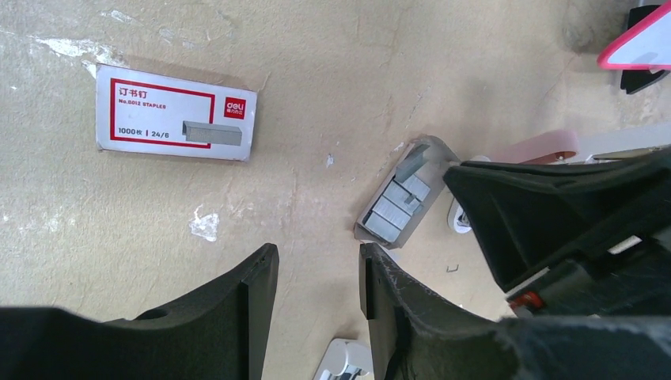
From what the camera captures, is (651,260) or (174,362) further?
(651,260)

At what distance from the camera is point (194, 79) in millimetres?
172

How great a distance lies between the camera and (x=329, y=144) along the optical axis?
0.217 m

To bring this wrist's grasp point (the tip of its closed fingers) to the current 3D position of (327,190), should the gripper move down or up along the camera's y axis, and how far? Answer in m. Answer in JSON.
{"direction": "up", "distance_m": 0.027}

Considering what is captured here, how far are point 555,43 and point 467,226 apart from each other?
0.170m

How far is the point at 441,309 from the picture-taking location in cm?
7.8

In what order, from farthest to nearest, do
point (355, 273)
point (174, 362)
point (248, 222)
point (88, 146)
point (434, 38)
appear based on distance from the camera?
point (355, 273) → point (434, 38) → point (248, 222) → point (88, 146) → point (174, 362)

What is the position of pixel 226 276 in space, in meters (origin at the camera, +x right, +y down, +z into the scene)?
(-0.034, 0.025, 0.101)

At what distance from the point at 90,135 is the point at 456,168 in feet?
0.646

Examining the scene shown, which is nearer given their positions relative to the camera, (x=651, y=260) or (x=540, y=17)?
(x=651, y=260)

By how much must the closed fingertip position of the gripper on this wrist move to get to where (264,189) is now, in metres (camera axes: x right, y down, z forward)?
(-0.038, -0.027, 0.059)

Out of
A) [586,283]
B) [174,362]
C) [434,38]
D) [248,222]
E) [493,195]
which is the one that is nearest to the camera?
[174,362]

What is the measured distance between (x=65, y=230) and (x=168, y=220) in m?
0.046

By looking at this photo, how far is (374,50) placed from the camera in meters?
0.212

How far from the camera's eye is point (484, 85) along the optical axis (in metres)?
0.261

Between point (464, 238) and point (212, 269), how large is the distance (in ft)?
0.695

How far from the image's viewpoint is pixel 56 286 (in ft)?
0.565

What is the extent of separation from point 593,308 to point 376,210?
134 mm

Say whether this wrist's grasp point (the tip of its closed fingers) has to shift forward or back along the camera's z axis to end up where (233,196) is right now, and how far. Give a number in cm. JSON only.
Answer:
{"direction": "forward", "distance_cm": 5.1}

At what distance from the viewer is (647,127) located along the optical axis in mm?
234

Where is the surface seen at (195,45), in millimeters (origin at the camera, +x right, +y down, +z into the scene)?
(-72, -74, 168)

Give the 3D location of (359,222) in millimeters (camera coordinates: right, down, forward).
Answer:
(13, 21, 238)

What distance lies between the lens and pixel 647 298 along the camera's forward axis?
0.121m

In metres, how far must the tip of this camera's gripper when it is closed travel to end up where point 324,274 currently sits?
0.103

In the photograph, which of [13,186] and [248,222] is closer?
[13,186]

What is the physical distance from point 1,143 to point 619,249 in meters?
0.262

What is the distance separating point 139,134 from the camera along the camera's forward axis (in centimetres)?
15.5
